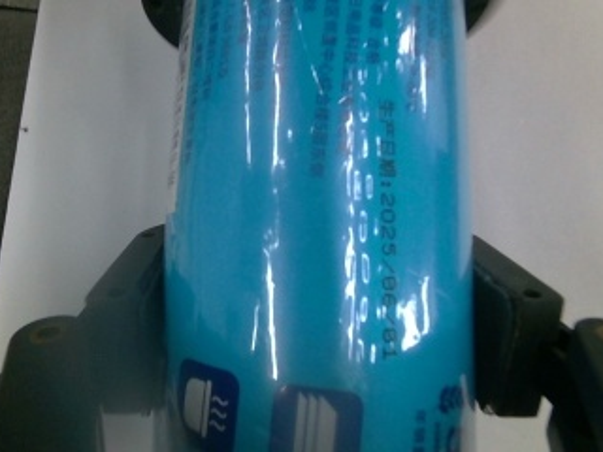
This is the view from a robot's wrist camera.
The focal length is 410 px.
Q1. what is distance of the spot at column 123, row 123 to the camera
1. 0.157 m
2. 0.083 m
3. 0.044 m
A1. 1

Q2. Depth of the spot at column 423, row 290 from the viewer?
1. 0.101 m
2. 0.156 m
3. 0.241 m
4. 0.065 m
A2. 4

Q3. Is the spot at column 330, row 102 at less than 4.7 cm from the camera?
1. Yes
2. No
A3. 2

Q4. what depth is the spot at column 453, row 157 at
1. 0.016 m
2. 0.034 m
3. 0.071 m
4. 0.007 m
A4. 3

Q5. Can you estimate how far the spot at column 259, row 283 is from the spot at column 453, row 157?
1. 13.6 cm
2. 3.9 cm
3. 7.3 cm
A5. 2

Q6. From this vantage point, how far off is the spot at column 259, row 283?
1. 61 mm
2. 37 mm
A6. 1

